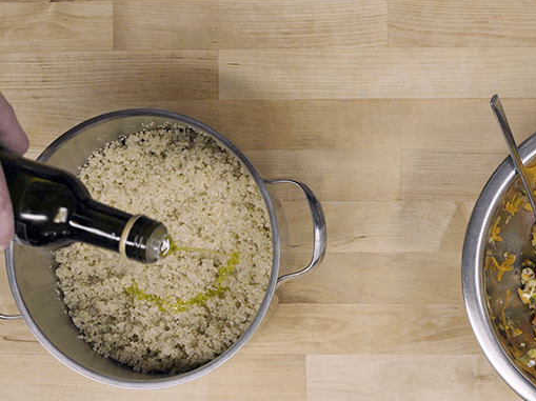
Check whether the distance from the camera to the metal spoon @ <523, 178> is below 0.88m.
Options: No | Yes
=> Yes
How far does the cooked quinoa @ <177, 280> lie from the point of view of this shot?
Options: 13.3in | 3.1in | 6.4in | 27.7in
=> 27.7in
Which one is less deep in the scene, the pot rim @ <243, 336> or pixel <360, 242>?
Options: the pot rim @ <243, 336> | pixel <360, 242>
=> the pot rim @ <243, 336>
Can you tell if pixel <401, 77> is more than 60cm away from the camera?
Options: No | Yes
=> Yes
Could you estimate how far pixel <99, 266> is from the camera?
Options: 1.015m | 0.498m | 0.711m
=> 0.711m
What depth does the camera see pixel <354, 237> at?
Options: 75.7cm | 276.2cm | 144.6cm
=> 75.7cm
